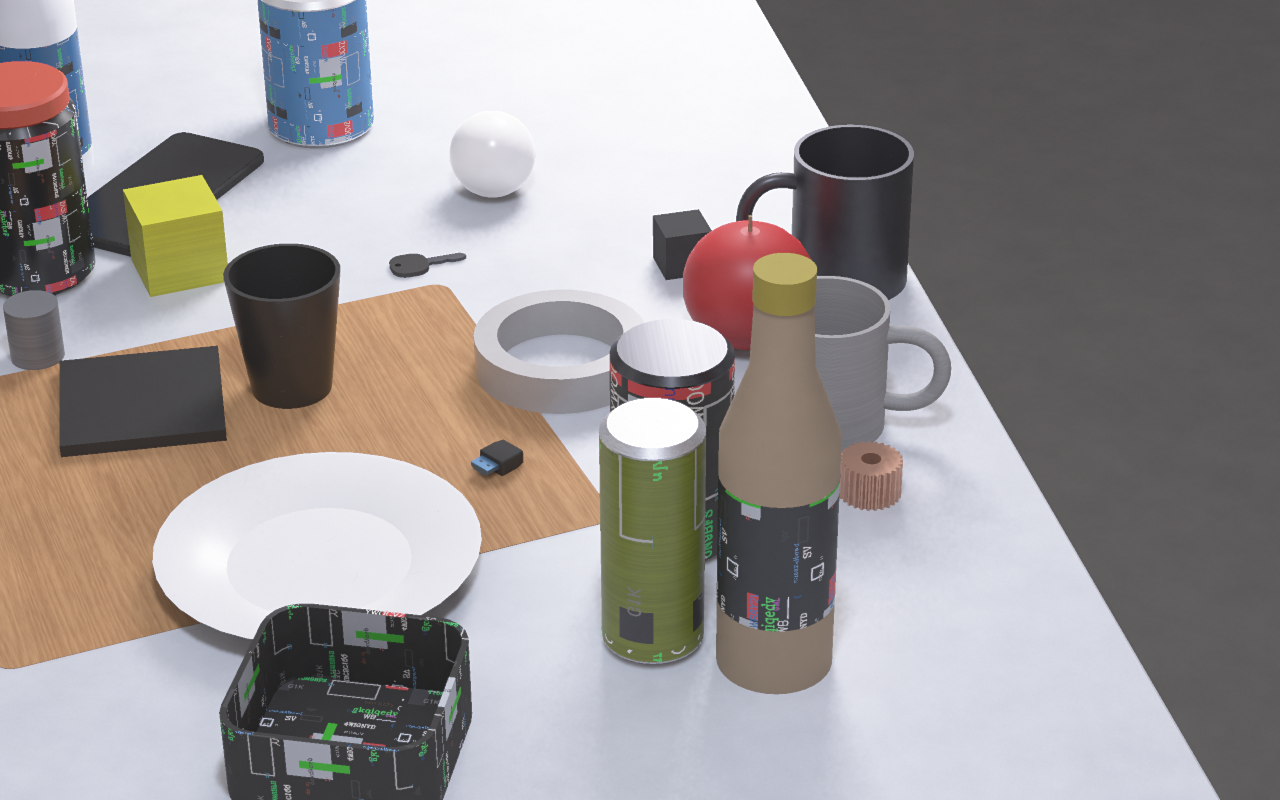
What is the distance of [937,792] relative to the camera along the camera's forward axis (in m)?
1.30

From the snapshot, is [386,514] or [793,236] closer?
[386,514]

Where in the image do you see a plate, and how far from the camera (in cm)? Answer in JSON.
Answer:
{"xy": [316, 540], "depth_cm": 147.4}

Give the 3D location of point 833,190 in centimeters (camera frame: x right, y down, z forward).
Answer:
(11.8, -12.8, 164.9)

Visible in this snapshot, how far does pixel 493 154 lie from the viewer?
5.824ft

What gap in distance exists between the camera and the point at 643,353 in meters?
1.41

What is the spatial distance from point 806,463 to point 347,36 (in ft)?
2.19

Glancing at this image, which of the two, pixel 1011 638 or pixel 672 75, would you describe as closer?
pixel 1011 638

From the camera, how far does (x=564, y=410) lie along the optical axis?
158.6 cm

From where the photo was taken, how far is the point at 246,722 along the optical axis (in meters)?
1.32

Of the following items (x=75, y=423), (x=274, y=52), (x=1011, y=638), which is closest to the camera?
(x=1011, y=638)

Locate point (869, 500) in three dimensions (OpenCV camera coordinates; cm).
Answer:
(12.7, 5.6, 149.9)

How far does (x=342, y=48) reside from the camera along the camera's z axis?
1.84 metres

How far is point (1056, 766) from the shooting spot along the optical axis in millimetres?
1319

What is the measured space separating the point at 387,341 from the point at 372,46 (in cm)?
42.5

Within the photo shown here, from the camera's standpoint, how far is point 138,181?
181.7 cm

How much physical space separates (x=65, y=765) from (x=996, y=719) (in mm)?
461

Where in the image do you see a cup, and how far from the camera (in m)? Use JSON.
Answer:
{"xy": [286, 321], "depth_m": 1.551}

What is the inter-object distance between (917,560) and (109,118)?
2.462 ft
